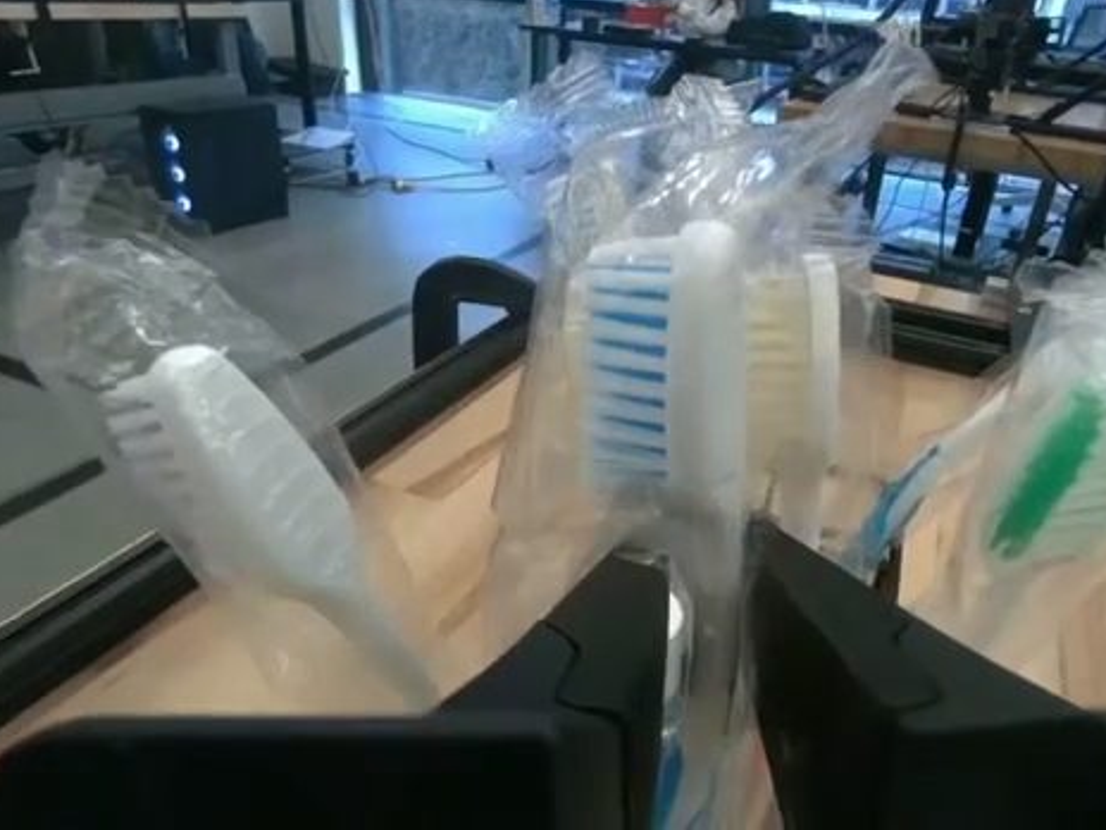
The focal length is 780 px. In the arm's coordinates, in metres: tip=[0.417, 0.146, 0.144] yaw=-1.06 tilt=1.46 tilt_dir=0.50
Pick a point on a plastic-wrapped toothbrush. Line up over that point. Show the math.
Plastic-wrapped toothbrush: pixel (701, 351)
Spot straight below the gripper: (707, 542)
Gap right in the image ≈ -0.005 m
Gap up in the image ≈ -0.005 m (measured parallel to the ground, though from here the point appears above the landing spot)
Image right, in the arm's axes = (cos(yaw), sin(yaw)) = (cos(-1.06), sin(-1.06)) = (0.489, -0.872)
Image up, in the arm's axes = (-sin(yaw), cos(yaw)) = (0.872, 0.489)
Move = gap right × image right + gap up × image up = -0.005 × (0.489, -0.872) + (-0.005) × (0.872, 0.489) = (-0.007, 0.002) m
Goal = tip + move = (0.417, 0.146) + (-0.007, 0.002) = (0.410, 0.148) m
Distance to move = √((-0.007)² + 0.002²) = 0.007 m
Lined up already (within 0.02 m)? 0.007 < 0.02, so yes
